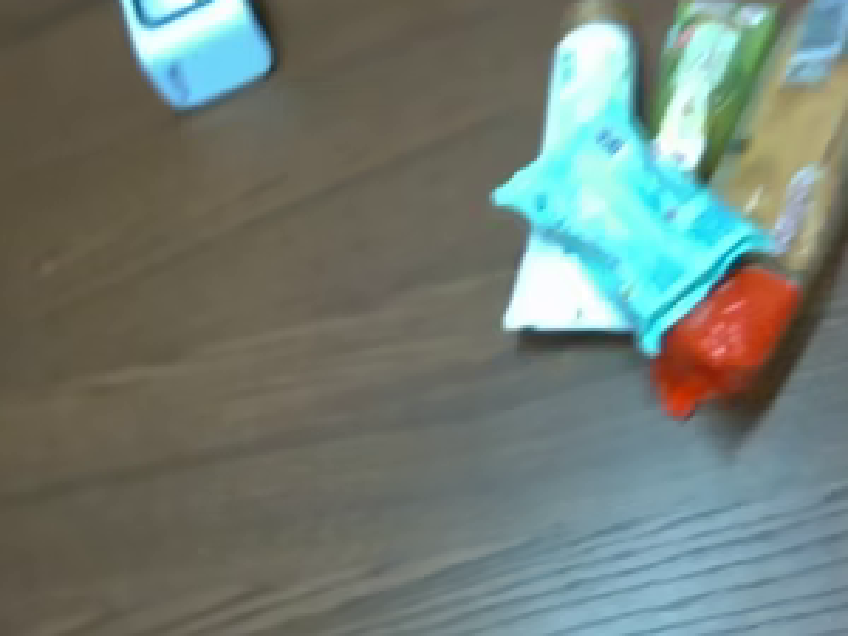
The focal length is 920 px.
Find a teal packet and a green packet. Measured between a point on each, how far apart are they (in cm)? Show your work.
Teal packet: at (657, 238), depth: about 45.2 cm
Green packet: at (722, 38), depth: about 49.8 cm
Offset in the image plane: about 12.7 cm
Depth offset = 49.8 - 45.2 = 4.6 cm
Distance = sqrt(offset in the image plane^2 + depth offset^2) = sqrt(12.7^2 + 4.6^2) = 13.5 cm
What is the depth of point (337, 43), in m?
0.677
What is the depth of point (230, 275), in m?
0.624
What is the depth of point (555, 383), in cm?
50.6
